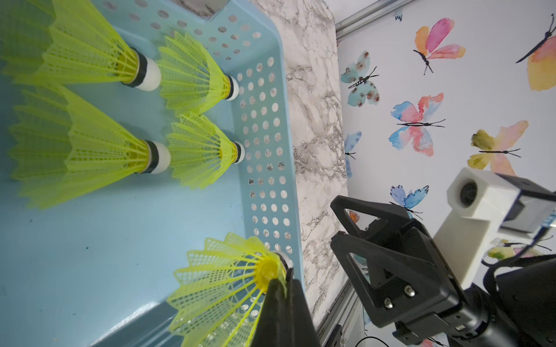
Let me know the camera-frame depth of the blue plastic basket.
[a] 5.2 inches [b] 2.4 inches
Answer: a
